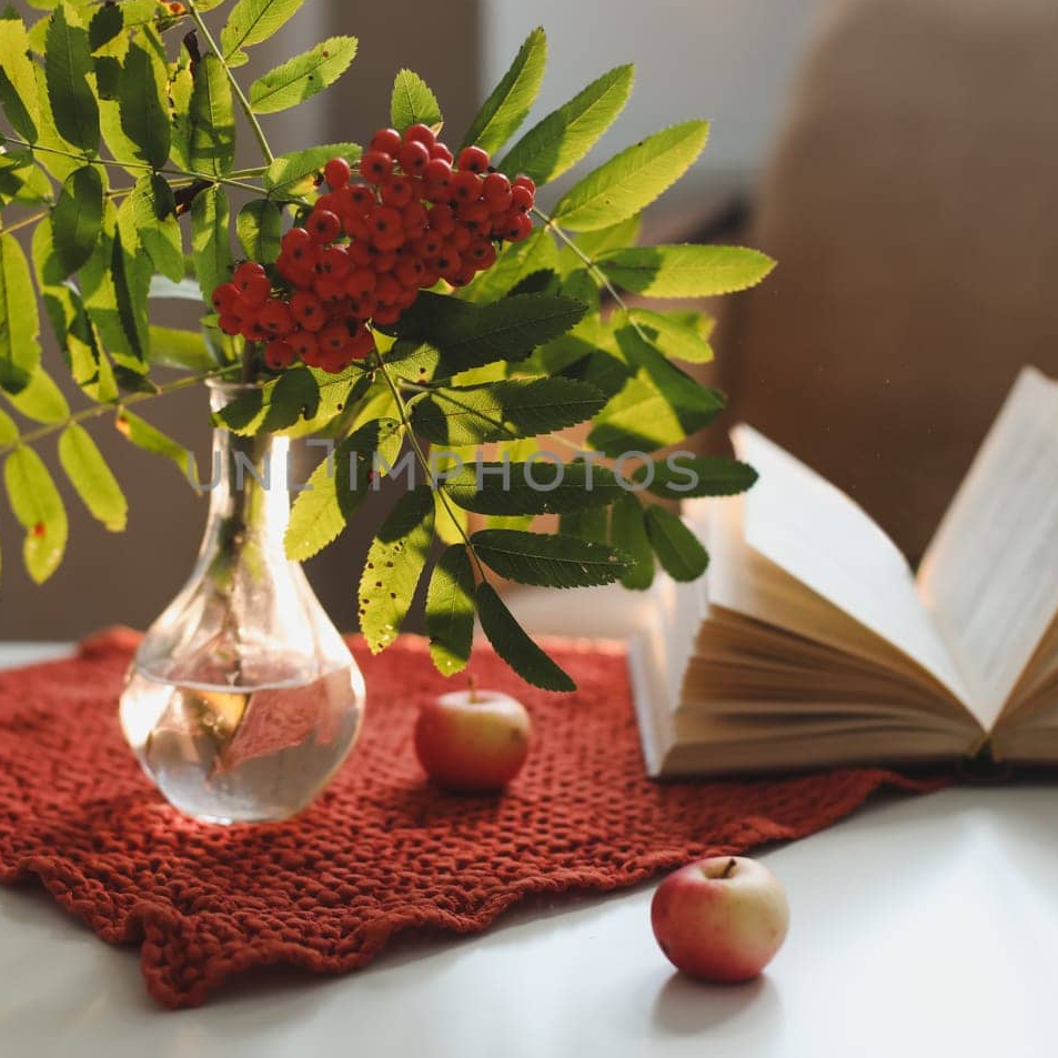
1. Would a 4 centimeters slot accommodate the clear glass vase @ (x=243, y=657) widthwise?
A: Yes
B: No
B
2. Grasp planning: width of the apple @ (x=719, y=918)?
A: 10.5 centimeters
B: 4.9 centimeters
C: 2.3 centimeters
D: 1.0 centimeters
B
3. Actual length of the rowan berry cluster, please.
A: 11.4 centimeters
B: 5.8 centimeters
A
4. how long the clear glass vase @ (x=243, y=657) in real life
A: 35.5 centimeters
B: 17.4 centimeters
B
